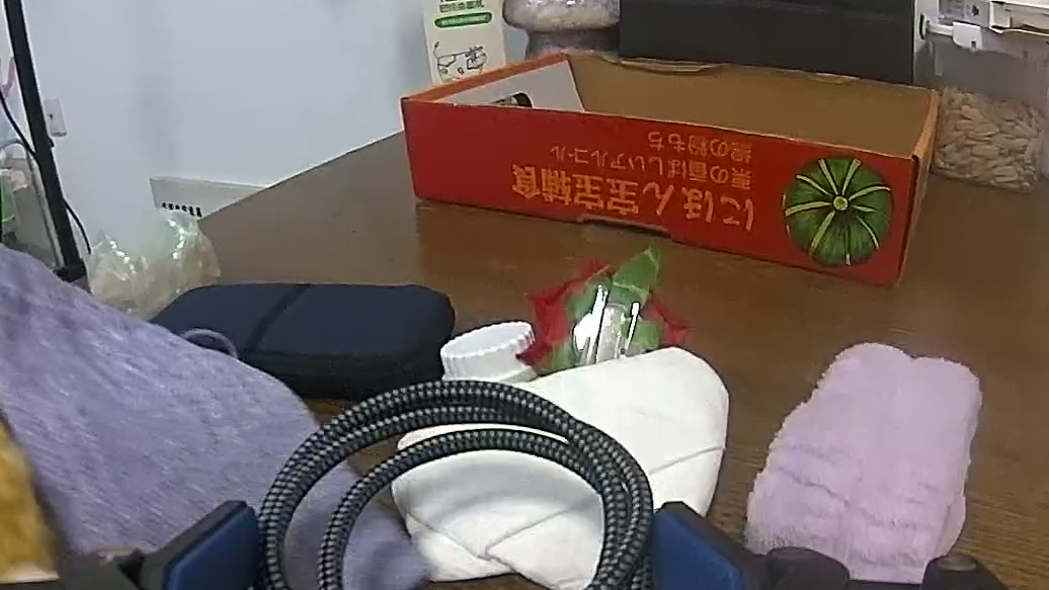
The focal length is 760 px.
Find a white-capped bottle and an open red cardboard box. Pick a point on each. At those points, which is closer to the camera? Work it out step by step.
White-capped bottle: at (483, 349), depth ≈ 28.5 cm
Open red cardboard box: at (656, 193), depth ≈ 40.6 cm
Depths: 28.5 < 40.6
Closer to the camera: white-capped bottle
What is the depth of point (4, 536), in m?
0.12
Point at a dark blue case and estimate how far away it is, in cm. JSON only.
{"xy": [321, 324], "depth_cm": 30.9}
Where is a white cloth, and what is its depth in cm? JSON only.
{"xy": [671, 420], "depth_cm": 22.5}
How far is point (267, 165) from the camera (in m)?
1.13
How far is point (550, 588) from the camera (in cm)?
20.6
